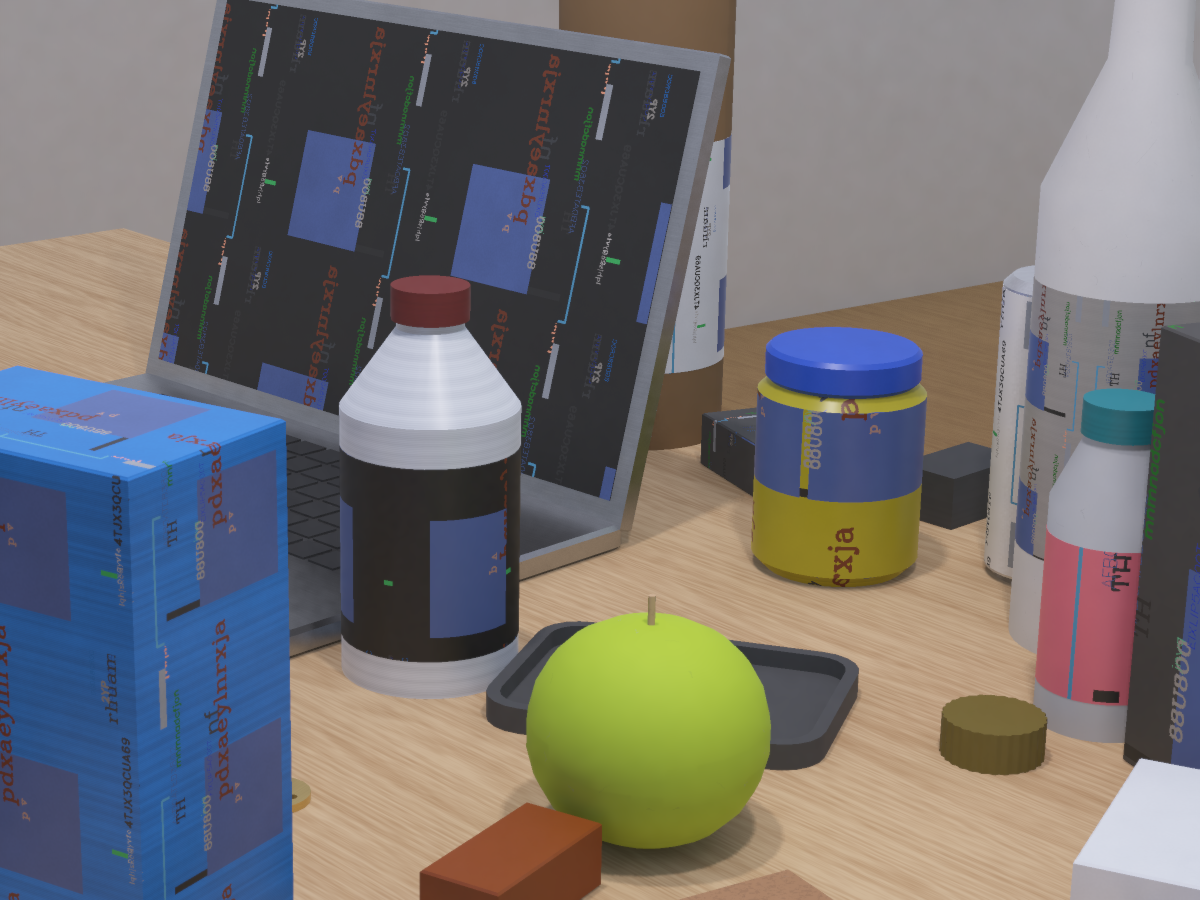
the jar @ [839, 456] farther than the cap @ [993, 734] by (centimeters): 16.4
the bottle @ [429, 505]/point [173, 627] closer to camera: point [173, 627]
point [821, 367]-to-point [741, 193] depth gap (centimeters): 301.1
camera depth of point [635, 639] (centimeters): 82.2
